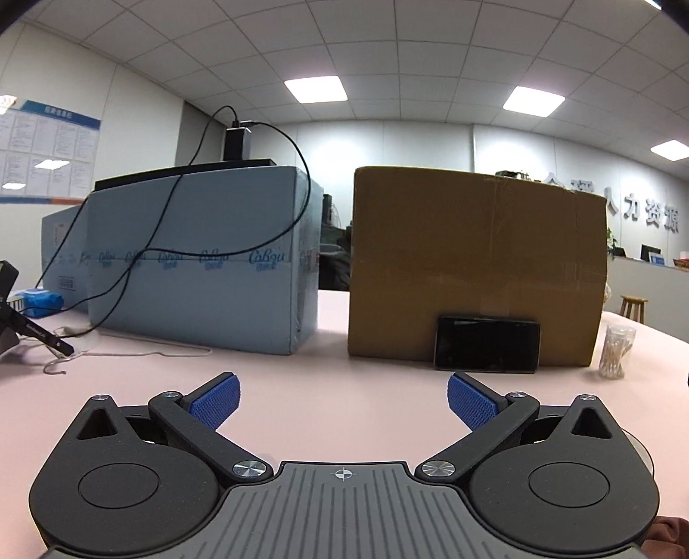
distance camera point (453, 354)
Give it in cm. Approximately 44.4 centimeters.
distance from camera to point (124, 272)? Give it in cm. Somewhere near 49.9 centimeters.
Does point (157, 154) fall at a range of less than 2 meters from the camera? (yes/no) No.
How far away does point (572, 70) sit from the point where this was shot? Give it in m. Roughly 1.797 meters from the viewpoint.
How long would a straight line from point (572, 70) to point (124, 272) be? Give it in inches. ~136.4 inches
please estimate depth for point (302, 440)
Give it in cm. It's about 26.3 centimeters away.
